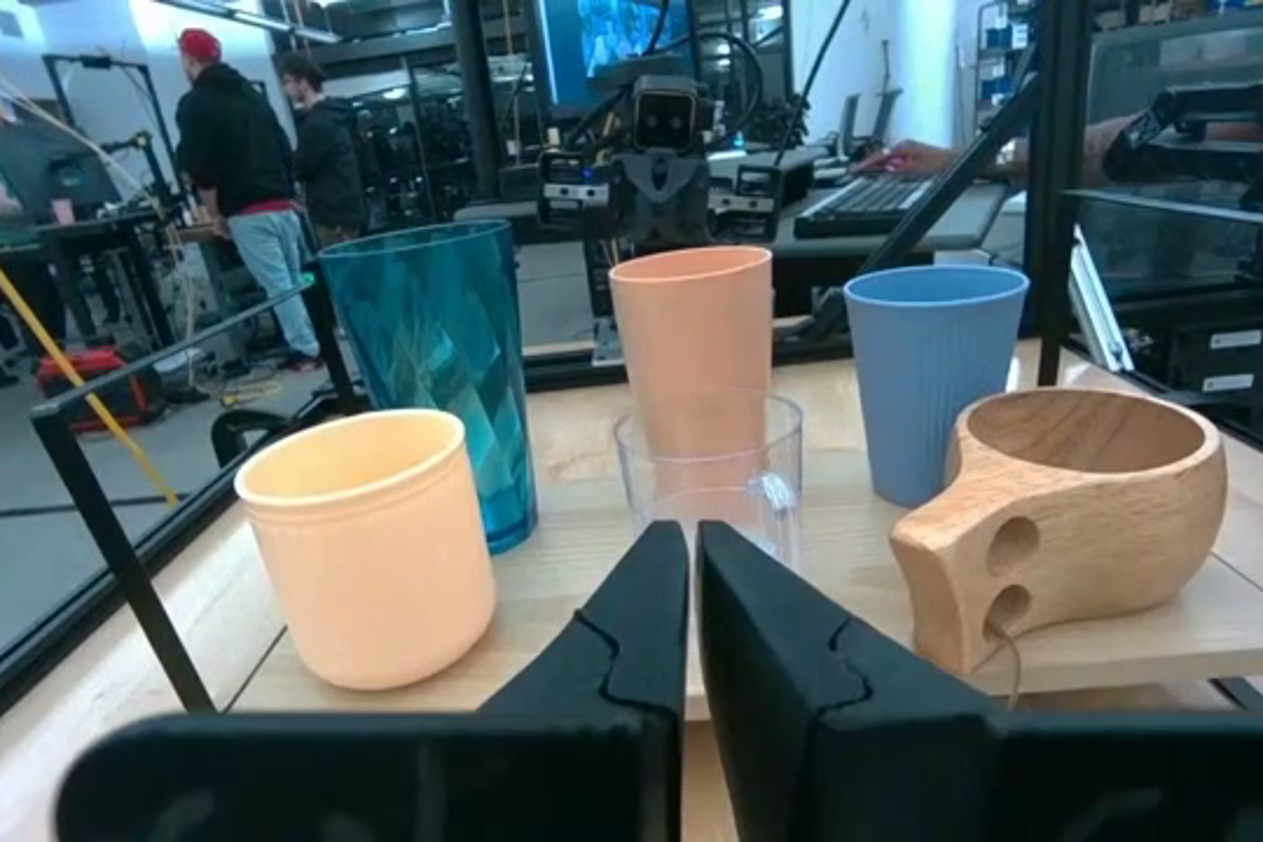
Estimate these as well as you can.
- The orange cup @ (x=359, y=492) is not as close as the blue cup @ (x=934, y=314) to which side edge of the photo, left or right?
- right
- Suppose a coordinate system puts the orange cup @ (x=359, y=492) at a higher x than the blue cup @ (x=934, y=314). Toward which image side, left or right, does x increase?
- left
- Suppose you tipped the photo onto its side so its top edge faced right. Which of the blue cup @ (x=934, y=314) or the orange cup @ (x=359, y=492) would sit nearer the right edge?
- the blue cup
